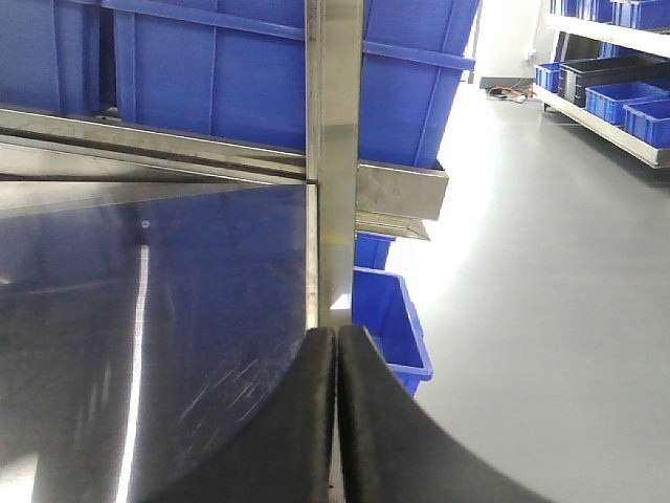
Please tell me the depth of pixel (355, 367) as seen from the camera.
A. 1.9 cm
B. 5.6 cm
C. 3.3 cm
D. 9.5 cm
D
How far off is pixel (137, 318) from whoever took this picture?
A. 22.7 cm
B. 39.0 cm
B
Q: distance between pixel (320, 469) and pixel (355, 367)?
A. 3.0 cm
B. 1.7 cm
A
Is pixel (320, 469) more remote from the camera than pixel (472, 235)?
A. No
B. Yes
A
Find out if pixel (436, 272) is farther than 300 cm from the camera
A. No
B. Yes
A
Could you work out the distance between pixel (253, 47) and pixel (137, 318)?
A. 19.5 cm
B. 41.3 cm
B
